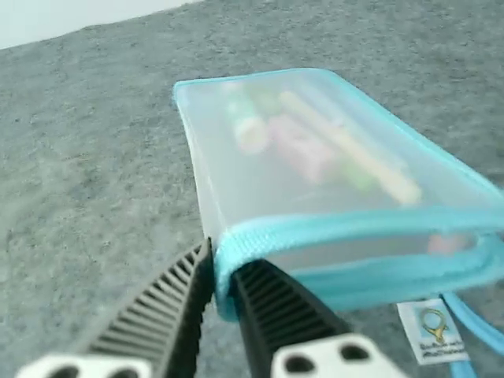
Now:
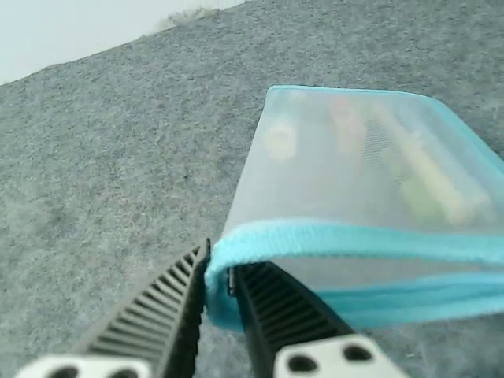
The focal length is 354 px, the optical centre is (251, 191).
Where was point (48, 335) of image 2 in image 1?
[73, 293]
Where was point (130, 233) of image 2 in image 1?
[160, 203]
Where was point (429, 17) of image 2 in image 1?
[489, 12]
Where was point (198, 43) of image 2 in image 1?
[243, 16]
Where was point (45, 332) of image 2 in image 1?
[70, 291]
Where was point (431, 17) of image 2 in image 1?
[491, 12]
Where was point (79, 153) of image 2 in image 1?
[114, 117]
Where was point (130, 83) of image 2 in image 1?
[170, 52]
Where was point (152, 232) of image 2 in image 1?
[182, 204]
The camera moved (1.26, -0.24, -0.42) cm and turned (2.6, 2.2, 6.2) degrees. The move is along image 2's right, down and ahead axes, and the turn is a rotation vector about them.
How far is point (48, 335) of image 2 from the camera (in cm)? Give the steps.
In image 1: (73, 293)
Lens distortion: small
Without the rotation = (73, 293) rotated by (-2.6, -2.2, -6.2) degrees = (66, 333)
Shift in x = 66 − 48 = 18 px
Pixels from centre = 66 − 251 = -185 px
Depth = (focal length × move right − pixels from centre × move ahead) / shift = (354 × 1.26 − (-185) × (-0.42)) / 18 = (446.04 − 77.7) / 18 = 368.34 / 18 = 20.5 cm
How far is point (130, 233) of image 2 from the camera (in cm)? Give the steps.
In image 1: (160, 203)
Lens distortion: small
Without the rotation = (160, 203) rotated by (-2.6, -2.2, -6.2) degrees = (148, 230)
Shift in x = 148 − 130 = 18 px
Pixels from centre = 148 − 251 = -103 px
Depth = (focal length × move right − pixels from centre × move ahead) / shift = (354 × 1.26 − (-103) × (-0.42)) / 18 = (446.04 − 43.26) / 18 = 402.78 / 18 = 22.4 cm
